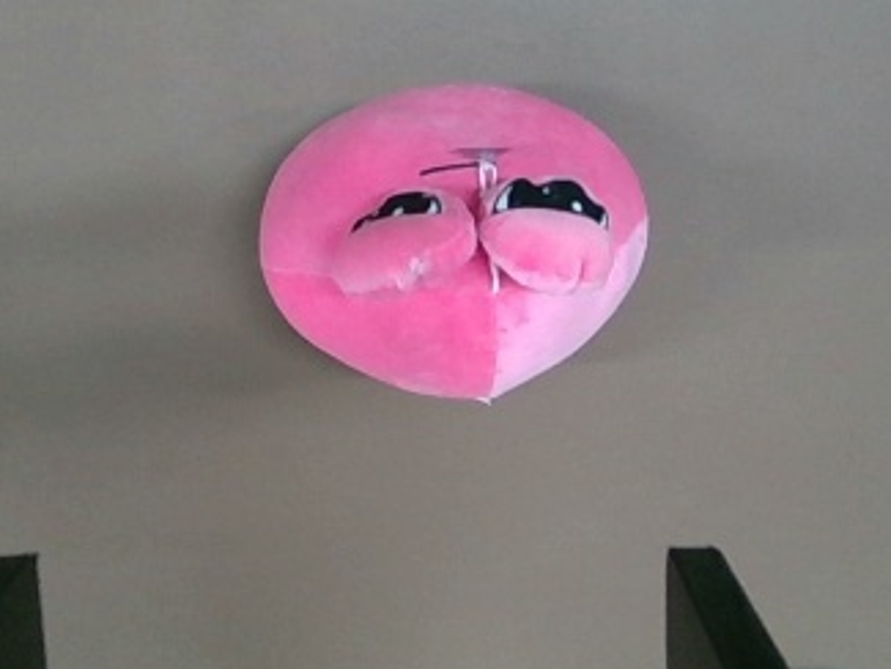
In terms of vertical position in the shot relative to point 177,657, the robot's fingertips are further up.
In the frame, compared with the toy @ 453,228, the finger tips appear lower.
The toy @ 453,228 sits 24.9 centimetres from the gripper's fingertips.
